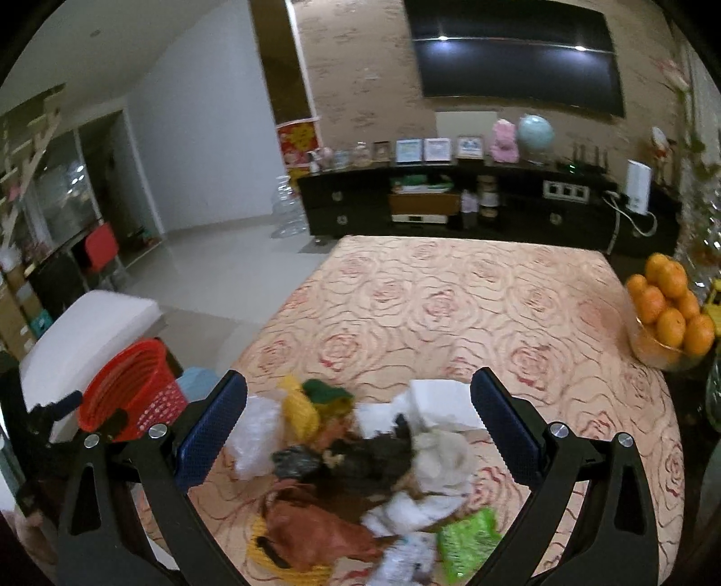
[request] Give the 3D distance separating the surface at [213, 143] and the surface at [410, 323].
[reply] 2602 mm
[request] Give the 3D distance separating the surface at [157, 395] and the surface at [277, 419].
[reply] 198 mm
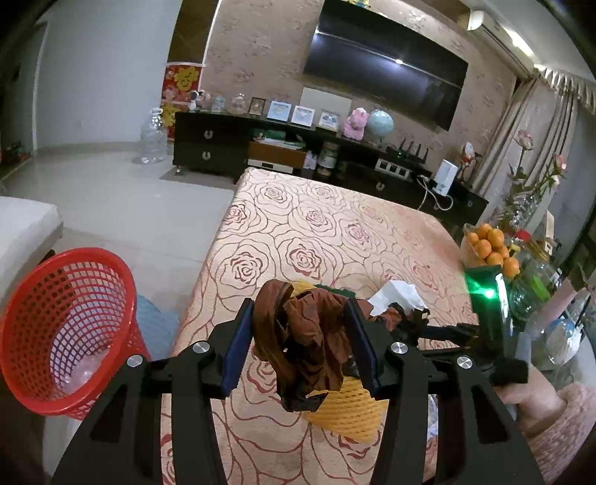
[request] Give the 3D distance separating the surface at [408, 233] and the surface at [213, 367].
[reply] 596 mm
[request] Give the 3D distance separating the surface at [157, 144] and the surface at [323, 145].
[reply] 1262 mm
